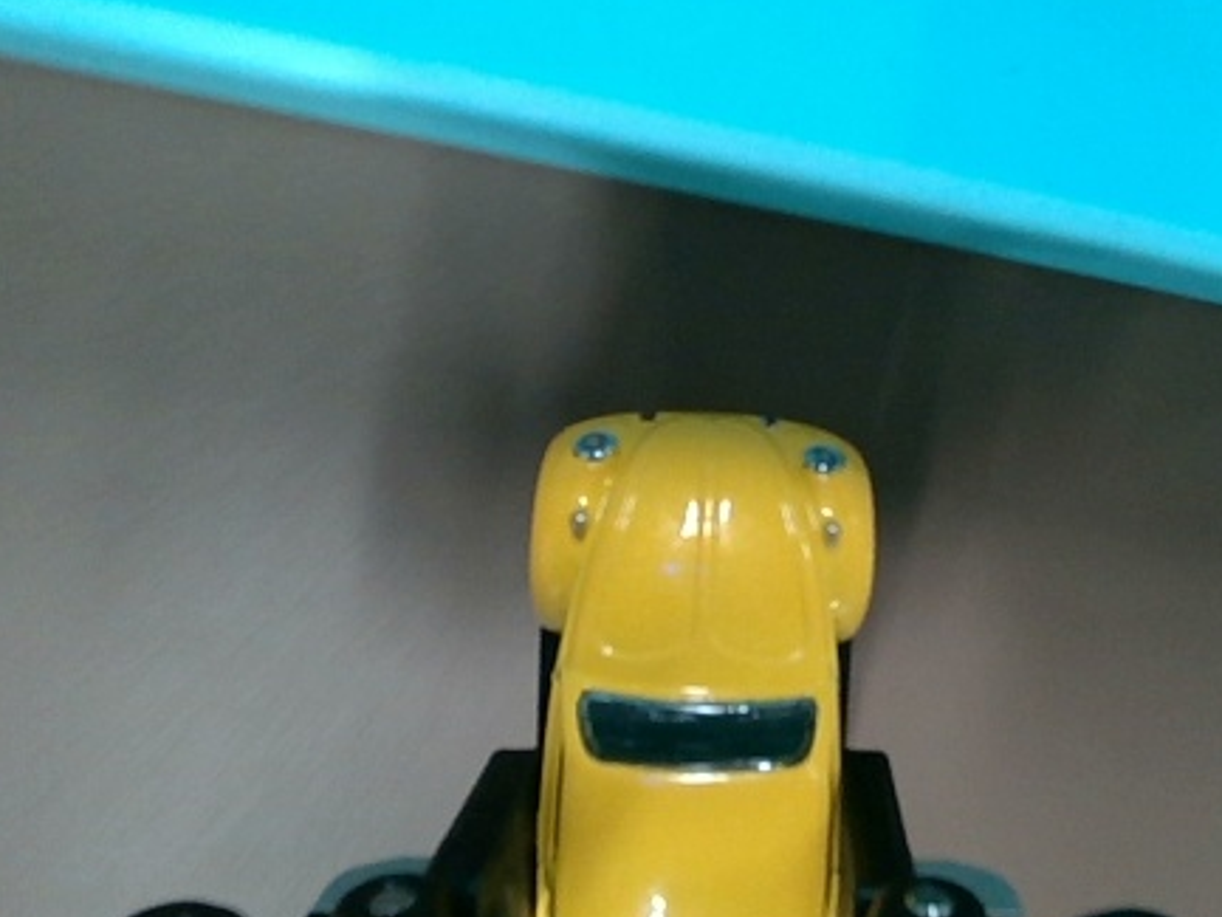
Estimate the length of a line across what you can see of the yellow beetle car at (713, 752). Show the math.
Real span ≈ 3.8 cm
Edges: (544, 750), (838, 755)
Apparent span = √((838 − 544)² + (755 − 750)²) = 294 px
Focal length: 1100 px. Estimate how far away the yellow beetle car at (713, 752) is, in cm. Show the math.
Distance = focal length × real span ÷ apparent span = 1100 × 3.8 ÷ 294 = 14.2 cm
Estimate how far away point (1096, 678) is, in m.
0.235
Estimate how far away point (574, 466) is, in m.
0.158
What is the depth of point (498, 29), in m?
0.200
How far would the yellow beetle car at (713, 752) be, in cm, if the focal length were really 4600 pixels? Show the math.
Distance = focal length × real span ÷ apparent span = 4600 × 3.8 ÷ 294 = 59.5 cm
